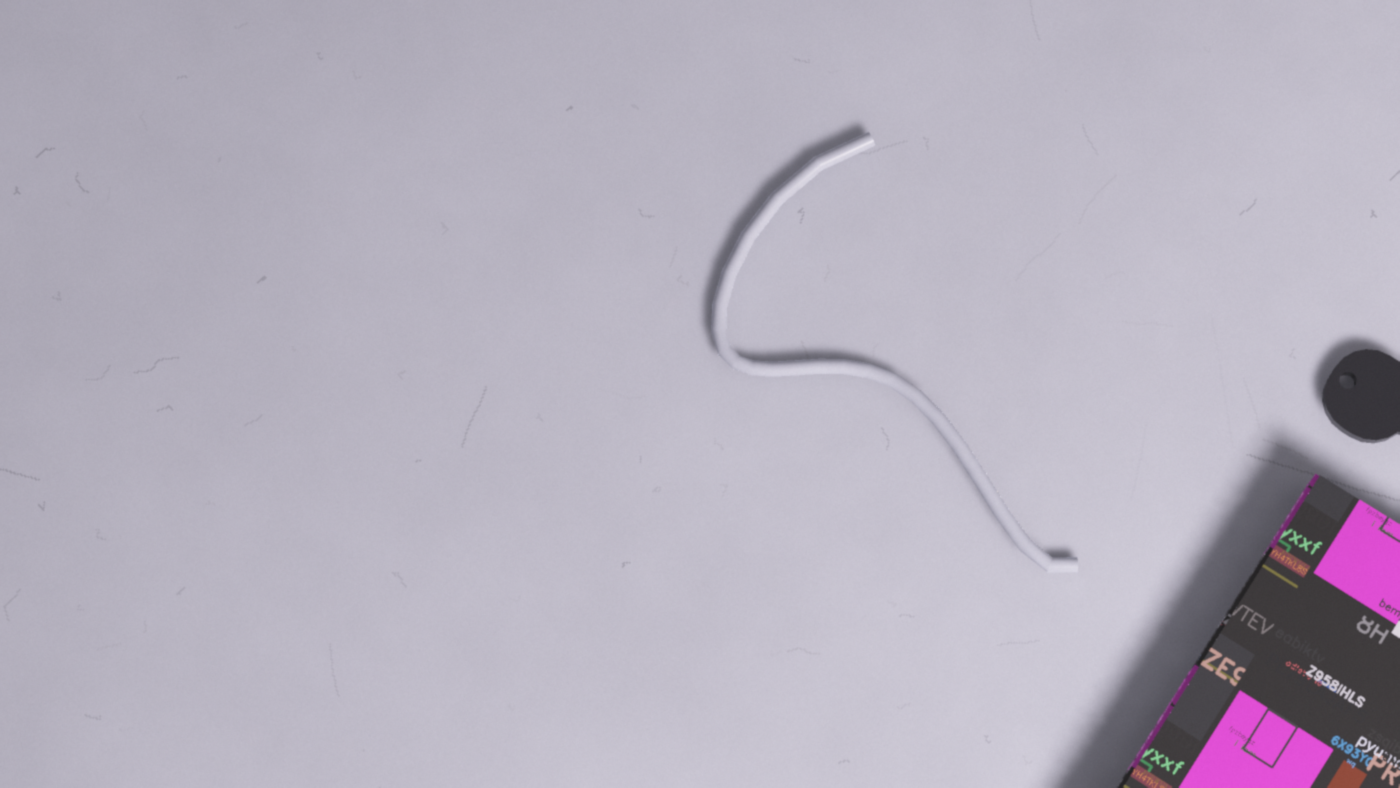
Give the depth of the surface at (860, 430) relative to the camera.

Approximately 85.4 centimetres

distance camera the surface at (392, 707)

Approximately 84.2 centimetres

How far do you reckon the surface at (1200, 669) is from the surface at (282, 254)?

Approximately 23.5 centimetres

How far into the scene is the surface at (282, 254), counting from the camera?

Approximately 86.5 centimetres

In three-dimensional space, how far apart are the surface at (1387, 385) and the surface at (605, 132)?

Approximately 19.2 centimetres

